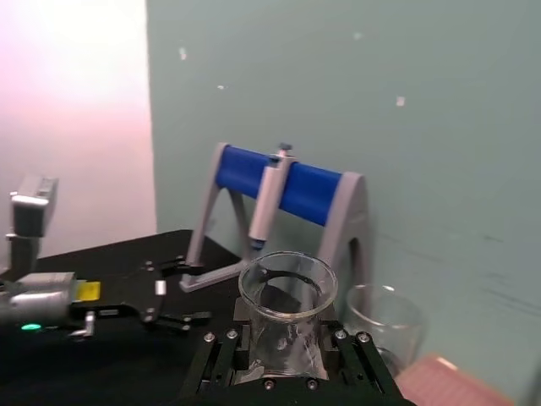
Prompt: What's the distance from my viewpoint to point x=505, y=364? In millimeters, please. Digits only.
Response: 375

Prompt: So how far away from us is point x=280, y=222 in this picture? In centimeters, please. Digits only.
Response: 64.7

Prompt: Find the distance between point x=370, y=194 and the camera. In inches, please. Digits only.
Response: 18.9

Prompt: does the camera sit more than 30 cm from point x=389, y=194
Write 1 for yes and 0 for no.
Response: 1

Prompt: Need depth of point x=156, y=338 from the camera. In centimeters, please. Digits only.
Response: 49.0

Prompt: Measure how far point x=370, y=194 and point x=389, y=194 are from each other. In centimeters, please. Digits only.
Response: 3.0

